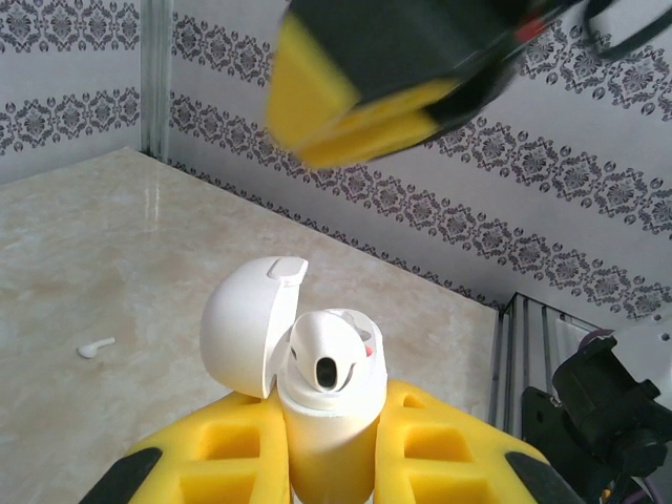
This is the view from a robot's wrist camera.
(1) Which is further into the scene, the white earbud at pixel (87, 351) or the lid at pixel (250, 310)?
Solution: The white earbud.
